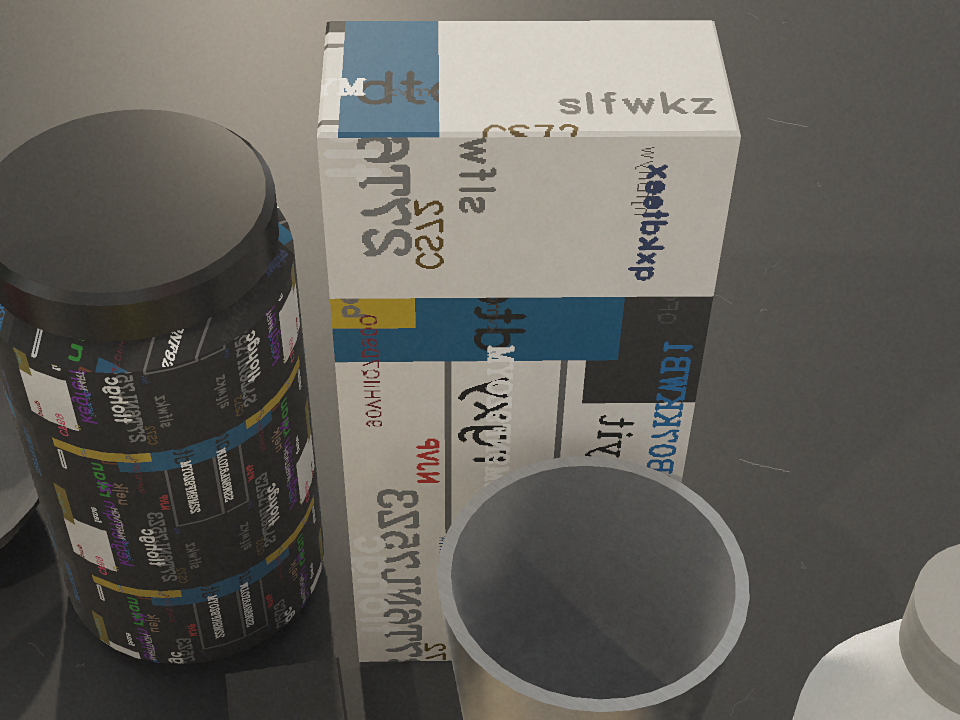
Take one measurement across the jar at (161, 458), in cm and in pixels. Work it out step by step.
Physical size ≈ 15.5 cm
Edges: (127, 110), (182, 663)
Size in pixels = √((182 − 127)² + (663 − 110)²) = 556 px
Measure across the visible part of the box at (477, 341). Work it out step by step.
Physical size ≈ 8.4 cm
Edges: (333, 341), (705, 341)
Size in pixels = 705 − 333 = 372 px
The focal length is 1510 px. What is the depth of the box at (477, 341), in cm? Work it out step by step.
Distance from the camera = focal length × physical size ÷ size in pixels = 1510 × 8.4 ÷ 372 = 34.1 cm
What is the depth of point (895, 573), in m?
0.46
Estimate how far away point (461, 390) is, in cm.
35.1
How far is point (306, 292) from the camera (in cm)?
54.0
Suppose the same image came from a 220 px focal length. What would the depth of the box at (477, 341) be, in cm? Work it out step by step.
Distance from the camera = focal length × physical size ÷ size in pixels = 220 × 8.4 ÷ 372 = 5.0 cm
